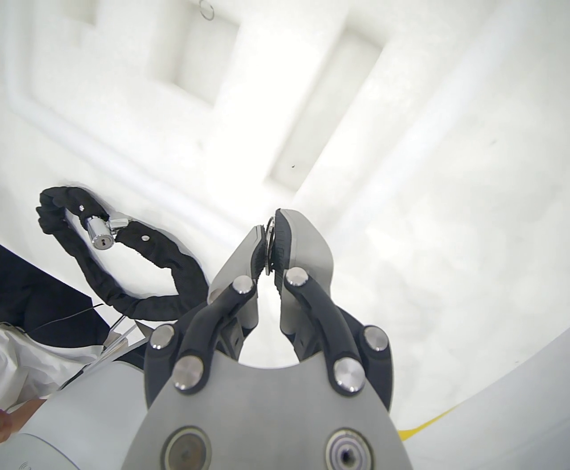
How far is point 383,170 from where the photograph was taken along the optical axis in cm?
15.2

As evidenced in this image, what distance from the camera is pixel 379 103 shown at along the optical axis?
0.441 feet

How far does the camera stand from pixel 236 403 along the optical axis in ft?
0.175

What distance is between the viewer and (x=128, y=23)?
0.141m

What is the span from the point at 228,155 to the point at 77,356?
3.009 feet

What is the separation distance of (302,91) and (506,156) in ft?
0.461

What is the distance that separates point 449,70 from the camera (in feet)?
0.384

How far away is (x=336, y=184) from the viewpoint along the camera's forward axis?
165mm

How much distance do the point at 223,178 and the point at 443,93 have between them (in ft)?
0.551

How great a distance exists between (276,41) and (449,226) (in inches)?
7.01

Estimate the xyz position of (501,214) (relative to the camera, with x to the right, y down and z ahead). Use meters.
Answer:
(0.161, -0.006, 0.141)

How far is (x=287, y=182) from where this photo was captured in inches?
6.89

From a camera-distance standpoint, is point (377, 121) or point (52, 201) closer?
point (377, 121)

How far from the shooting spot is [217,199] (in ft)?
0.648

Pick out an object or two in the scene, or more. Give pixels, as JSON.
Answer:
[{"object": "small metal ring", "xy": [205, 9]}]

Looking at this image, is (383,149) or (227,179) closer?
(383,149)

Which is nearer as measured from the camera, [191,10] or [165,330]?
[165,330]

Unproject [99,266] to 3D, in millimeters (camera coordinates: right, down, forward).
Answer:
(-260, 62, 295)
